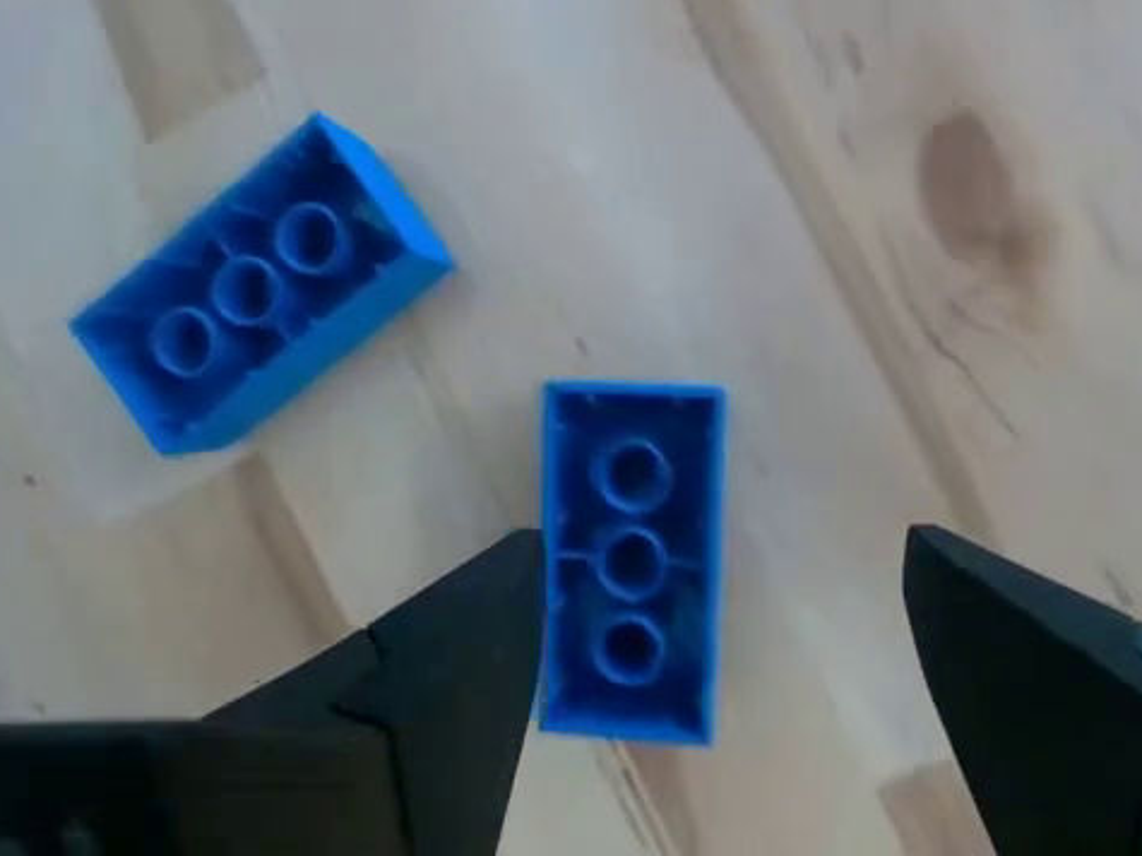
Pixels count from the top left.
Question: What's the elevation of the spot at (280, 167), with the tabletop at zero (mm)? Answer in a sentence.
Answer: Its height is 22 millimeters.

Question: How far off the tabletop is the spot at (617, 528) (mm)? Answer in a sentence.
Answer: It's 20 millimeters up.

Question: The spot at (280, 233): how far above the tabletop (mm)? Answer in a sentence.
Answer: It's 23 millimeters up.

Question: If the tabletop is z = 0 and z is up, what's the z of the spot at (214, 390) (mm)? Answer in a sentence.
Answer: It's 19 millimeters up.

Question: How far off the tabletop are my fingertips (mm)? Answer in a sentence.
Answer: I'd estimate 47 millimeters.

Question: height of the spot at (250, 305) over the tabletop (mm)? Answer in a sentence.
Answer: It's 19 millimeters up.

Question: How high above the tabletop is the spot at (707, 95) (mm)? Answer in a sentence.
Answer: It's 0 millimeters up.

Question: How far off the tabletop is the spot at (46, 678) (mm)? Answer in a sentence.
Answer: Its height is 0 millimeters.

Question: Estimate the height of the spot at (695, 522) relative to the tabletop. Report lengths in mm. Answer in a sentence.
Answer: It's 19 millimeters up.

